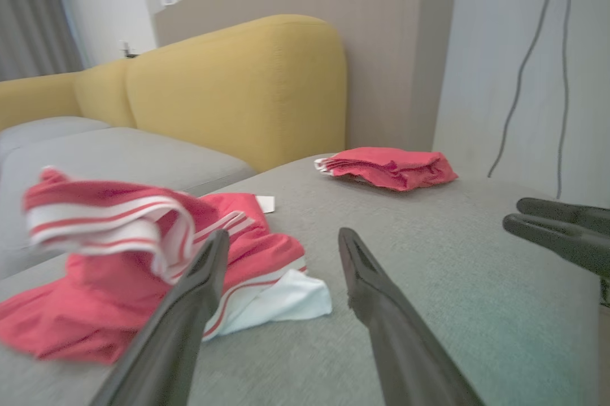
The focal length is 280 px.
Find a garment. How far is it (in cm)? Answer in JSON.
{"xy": [398, 170], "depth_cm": 36.1}
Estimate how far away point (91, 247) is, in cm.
12.8
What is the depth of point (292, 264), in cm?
21.5
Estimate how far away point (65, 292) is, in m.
0.180
